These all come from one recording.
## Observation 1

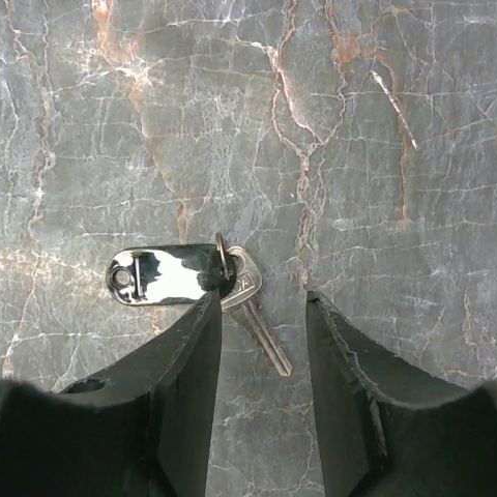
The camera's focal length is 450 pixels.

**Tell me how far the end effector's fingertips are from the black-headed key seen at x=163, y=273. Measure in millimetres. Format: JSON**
{"value_mm": 41}

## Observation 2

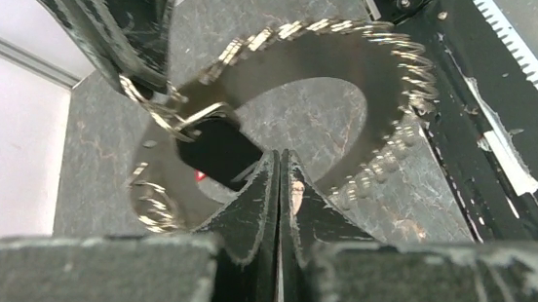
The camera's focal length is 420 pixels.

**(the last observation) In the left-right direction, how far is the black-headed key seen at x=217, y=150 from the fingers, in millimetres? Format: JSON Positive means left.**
{"left_mm": 23}

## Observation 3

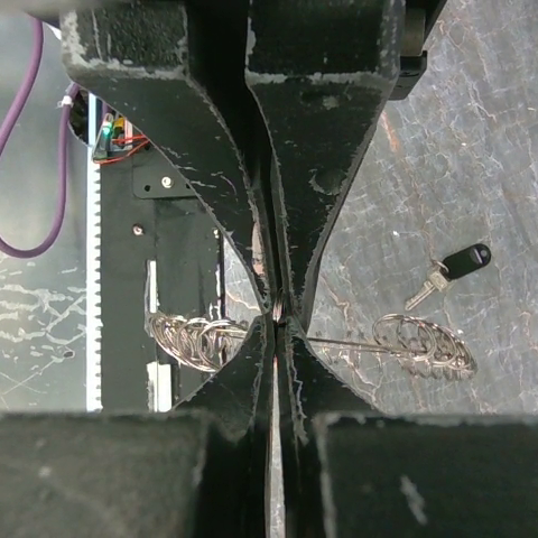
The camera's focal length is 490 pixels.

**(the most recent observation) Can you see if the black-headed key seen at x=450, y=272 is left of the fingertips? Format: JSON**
{"value": false}

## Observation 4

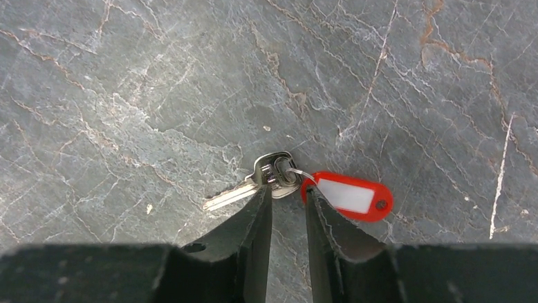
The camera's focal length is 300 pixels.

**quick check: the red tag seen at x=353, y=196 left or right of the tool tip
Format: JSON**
{"value": "right"}

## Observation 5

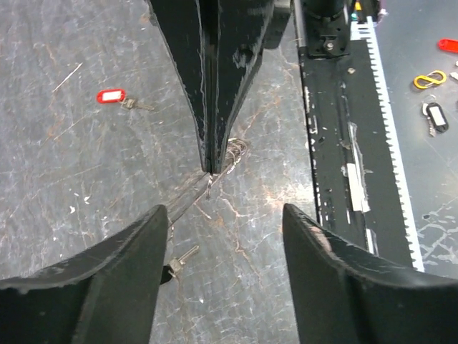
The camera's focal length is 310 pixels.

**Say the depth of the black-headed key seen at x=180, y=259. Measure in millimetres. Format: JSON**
{"value_mm": 419}

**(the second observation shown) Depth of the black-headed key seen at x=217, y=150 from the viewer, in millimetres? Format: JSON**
{"value_mm": 153}

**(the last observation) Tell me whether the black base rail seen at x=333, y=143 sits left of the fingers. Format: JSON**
{"value": false}

